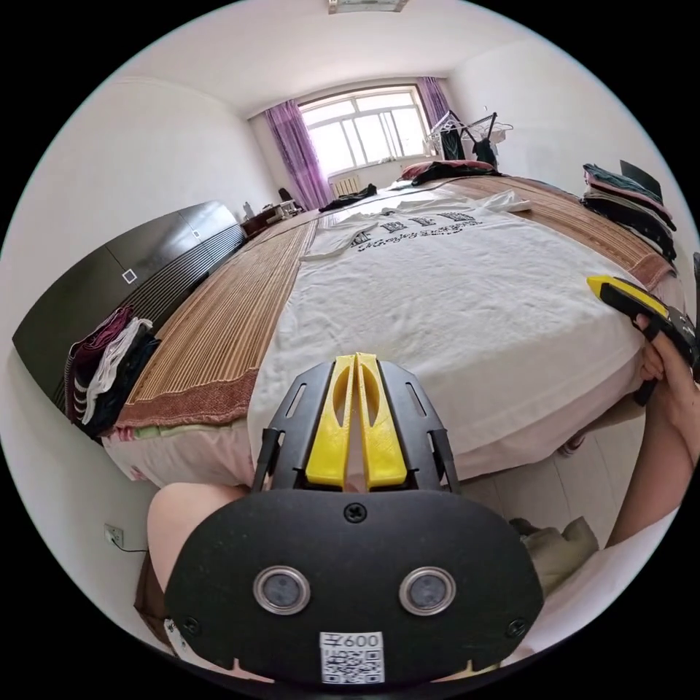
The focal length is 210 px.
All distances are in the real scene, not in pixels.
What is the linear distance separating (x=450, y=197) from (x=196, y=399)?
1.498 m

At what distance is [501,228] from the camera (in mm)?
530

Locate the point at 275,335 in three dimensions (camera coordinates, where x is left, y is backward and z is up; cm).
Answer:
(17.6, -45.1, 5.4)

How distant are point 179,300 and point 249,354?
2110mm

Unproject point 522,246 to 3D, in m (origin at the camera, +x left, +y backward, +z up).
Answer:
(-0.483, -0.414, 0.317)

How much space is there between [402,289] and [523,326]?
255 mm

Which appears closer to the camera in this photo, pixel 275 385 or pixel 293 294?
pixel 275 385

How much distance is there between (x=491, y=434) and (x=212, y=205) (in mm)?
4151

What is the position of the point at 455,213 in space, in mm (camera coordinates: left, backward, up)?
(-476, -748, 674)

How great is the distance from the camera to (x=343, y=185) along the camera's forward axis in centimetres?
496.0

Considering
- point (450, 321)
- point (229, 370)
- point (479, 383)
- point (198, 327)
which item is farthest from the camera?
point (198, 327)

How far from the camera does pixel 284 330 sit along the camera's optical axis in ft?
1.506

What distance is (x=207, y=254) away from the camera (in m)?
2.116

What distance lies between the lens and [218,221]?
7.857ft

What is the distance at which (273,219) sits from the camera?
3.103 m

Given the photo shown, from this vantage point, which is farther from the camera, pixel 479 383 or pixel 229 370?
pixel 229 370

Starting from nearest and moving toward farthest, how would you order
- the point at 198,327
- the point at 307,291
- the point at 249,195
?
the point at 307,291
the point at 198,327
the point at 249,195

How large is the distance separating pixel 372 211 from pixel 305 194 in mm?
5591

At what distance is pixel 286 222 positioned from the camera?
8.464ft

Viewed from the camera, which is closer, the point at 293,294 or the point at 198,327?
the point at 293,294

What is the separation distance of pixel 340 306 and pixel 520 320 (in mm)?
364

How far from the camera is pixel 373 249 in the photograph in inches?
25.48

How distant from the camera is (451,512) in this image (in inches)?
1.80
